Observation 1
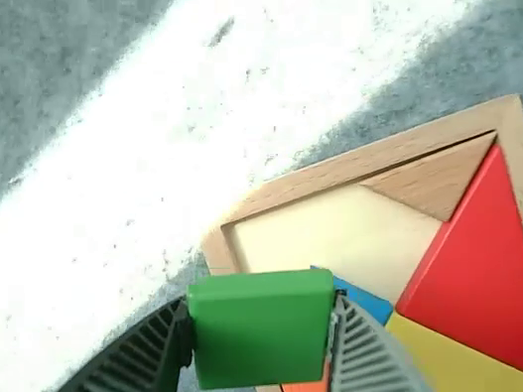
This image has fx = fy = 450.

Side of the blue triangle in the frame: right.
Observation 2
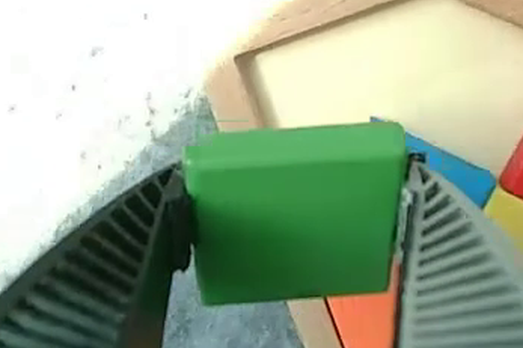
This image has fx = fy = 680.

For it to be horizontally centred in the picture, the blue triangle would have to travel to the left.
